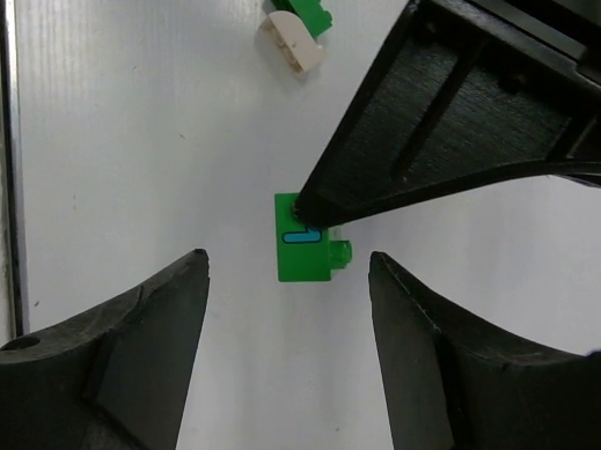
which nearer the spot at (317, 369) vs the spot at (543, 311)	the spot at (317, 369)
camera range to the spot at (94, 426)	7.3 cm
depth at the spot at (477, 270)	44.1 cm
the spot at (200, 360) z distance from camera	37.6 cm
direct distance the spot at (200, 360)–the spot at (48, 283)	13.0 cm
